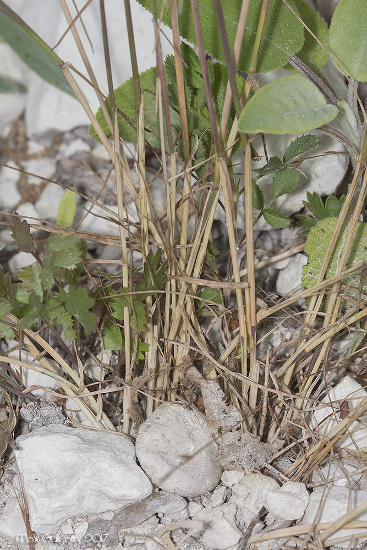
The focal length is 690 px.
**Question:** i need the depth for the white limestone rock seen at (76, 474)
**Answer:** 319 mm

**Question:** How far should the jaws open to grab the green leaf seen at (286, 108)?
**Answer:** 24 mm

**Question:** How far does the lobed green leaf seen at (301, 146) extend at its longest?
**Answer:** 19 mm

